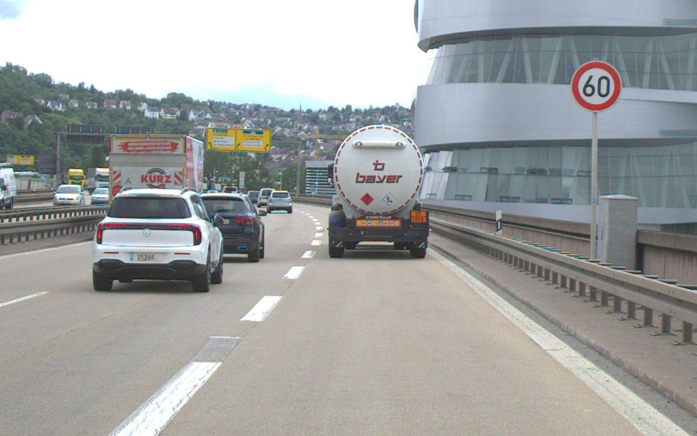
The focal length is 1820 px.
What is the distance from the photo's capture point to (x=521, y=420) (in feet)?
42.5

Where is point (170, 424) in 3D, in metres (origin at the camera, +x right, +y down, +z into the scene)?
(-1.24, 1.42, 12.65)

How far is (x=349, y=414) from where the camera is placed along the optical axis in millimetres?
13150

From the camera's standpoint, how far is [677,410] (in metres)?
13.6

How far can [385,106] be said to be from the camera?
45298 mm

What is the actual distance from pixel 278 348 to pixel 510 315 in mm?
6588

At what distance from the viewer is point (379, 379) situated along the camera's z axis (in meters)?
15.9

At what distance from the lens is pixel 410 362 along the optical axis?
17.6 m

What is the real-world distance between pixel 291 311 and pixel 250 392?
34.4 feet

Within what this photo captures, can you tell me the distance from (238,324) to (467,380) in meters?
7.19

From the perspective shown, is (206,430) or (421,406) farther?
(421,406)

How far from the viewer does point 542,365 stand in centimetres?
1737

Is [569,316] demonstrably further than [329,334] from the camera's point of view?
Yes

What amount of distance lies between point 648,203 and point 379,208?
1769cm

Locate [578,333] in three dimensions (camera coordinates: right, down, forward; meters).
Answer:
(2.75, 1.37, 21.69)

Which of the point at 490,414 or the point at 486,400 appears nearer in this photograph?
the point at 490,414

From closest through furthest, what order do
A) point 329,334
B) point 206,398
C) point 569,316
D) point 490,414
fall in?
1. point 490,414
2. point 206,398
3. point 329,334
4. point 569,316

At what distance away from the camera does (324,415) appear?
1312 cm

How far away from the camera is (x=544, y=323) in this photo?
23.4 m

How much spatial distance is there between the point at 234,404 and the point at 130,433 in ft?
6.13

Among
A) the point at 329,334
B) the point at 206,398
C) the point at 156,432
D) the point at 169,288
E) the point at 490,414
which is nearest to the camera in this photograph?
the point at 156,432

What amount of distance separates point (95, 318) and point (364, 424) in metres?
11.1

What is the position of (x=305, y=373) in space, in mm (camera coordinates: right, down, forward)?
(-383, 1389, 16401)
